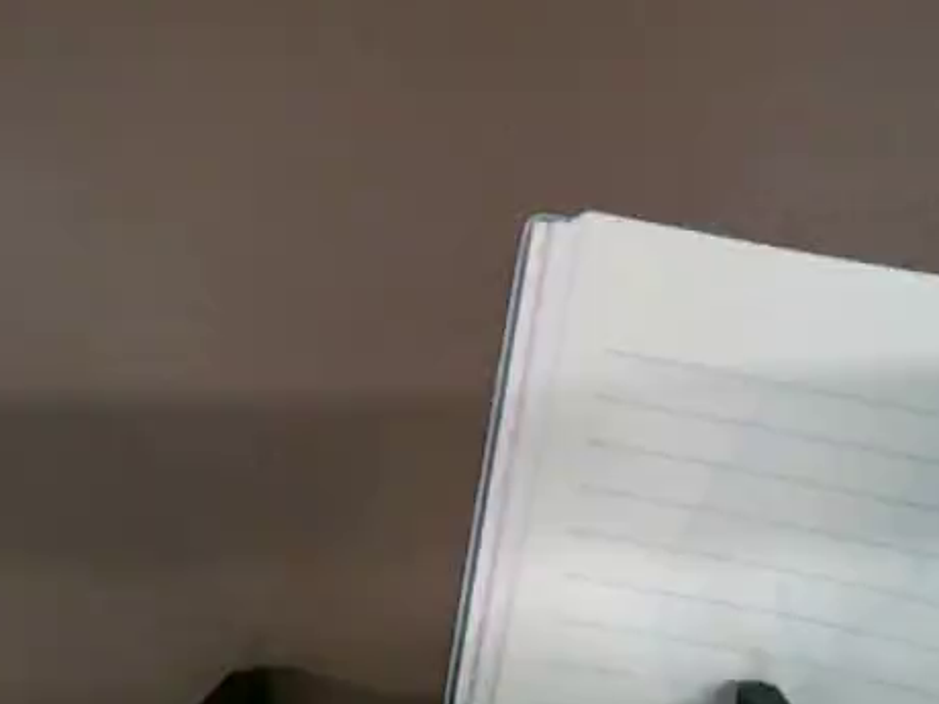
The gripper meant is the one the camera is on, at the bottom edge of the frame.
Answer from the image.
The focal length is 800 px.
What vertical correction in the tool frame aligns the tool tip with the lined page at (874, 480), in cm? Count up as positive.
Answer: +4.4
Left or right of the gripper: the lined page at (874, 480)?
Answer: right
Tell me the distance from the viewpoint to the lined page at (874, 480). I need it in cm.
Answer: 13.5
